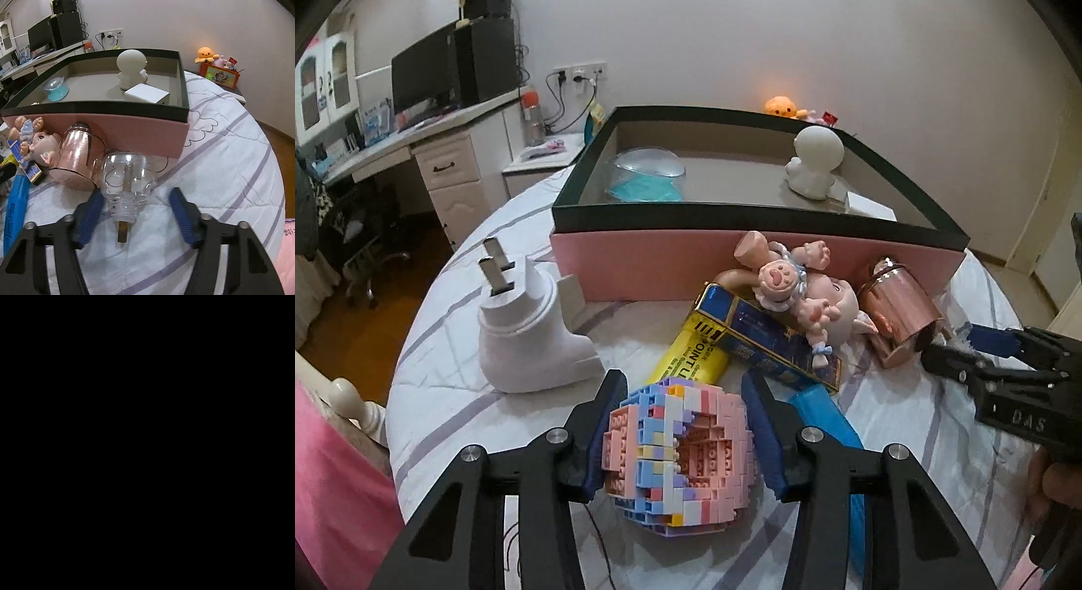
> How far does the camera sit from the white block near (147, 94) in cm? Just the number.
17
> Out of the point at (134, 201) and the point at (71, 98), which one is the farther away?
point at (71, 98)
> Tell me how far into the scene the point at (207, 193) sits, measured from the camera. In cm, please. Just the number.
12
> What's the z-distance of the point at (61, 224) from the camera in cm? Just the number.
6
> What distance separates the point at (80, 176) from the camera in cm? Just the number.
10
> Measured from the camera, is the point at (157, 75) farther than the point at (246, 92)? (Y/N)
N.
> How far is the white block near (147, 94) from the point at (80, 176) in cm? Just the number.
13
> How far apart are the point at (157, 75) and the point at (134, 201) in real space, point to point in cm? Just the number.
26
